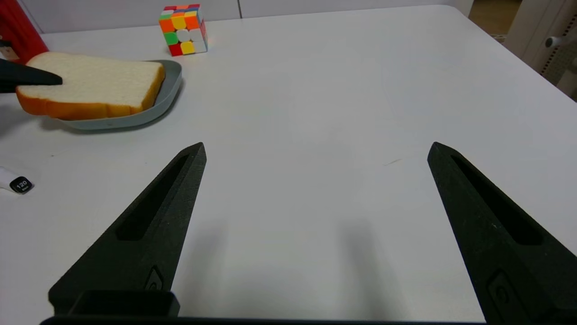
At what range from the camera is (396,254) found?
0.197m

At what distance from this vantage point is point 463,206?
3.55 inches

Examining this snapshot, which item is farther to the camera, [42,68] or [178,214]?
[42,68]

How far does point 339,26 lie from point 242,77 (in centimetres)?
22.0

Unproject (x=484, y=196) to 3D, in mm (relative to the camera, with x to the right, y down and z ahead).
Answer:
(60, 10, 89)

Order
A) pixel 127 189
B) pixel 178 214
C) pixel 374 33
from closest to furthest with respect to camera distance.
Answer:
pixel 178 214 < pixel 127 189 < pixel 374 33

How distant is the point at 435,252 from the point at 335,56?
0.311 meters

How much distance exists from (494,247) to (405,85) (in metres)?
0.311

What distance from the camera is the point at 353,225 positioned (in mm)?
217

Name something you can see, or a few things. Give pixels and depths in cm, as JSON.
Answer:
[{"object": "bread", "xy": [98, 79], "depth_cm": 33.0}]

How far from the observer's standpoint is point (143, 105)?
0.312 m

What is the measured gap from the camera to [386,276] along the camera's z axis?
0.187 m

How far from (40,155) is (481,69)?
1.696 ft

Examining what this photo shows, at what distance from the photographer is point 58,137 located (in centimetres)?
32.2

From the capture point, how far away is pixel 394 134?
28.7 centimetres

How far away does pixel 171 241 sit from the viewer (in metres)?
0.085

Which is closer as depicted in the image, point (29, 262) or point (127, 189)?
point (29, 262)

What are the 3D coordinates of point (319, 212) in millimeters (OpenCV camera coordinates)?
(22, 37, 227)
